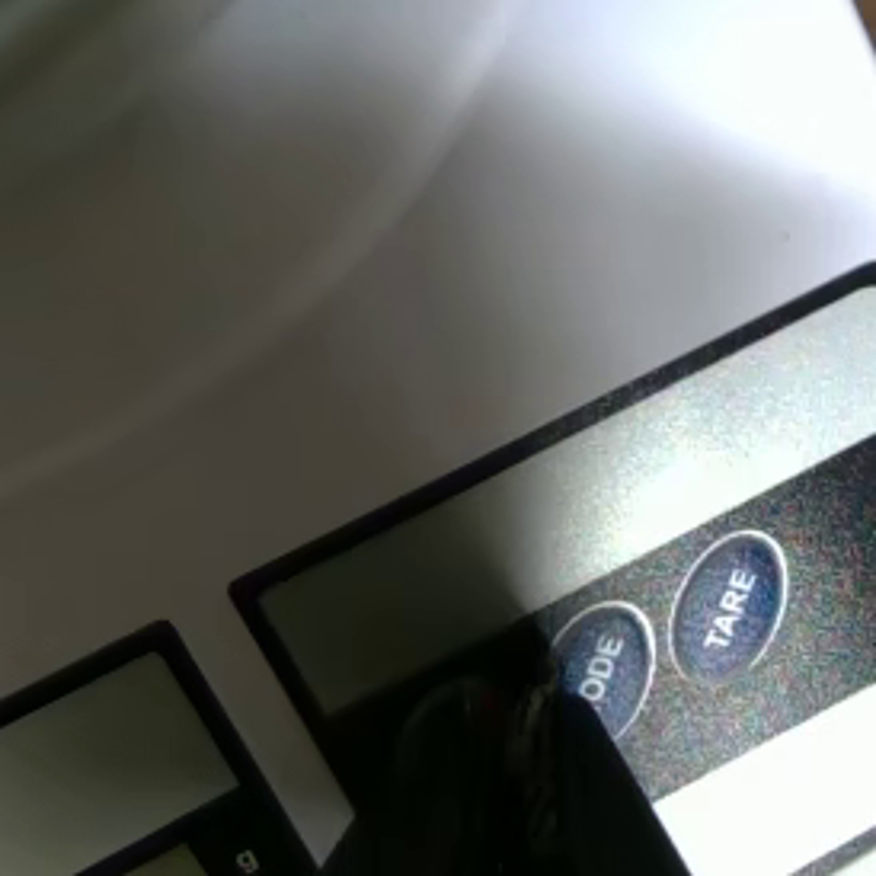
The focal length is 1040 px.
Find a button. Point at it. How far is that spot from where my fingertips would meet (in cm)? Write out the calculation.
Where the fingertips would meet: at (503, 758), depth: about 9.5 cm
Button: at (736, 583), depth: about 9.8 cm
Ahead = object depth - fingertip depth = 9.8 - 9.5 = 0.3 cm
Right of the fingertips: about 2.2 cm
Down from the fingertips: about -1.6 cm
Distance = sqrt(ahead^2 + right^2 + down^2) = sqrt(0.3^2 + 2.2^2 + (-1.6)^2) = 2.7 cm
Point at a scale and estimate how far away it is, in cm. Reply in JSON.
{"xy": [302, 321], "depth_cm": 8.7}
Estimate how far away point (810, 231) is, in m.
0.094
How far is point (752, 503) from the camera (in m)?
0.097
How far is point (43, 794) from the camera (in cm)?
8.8
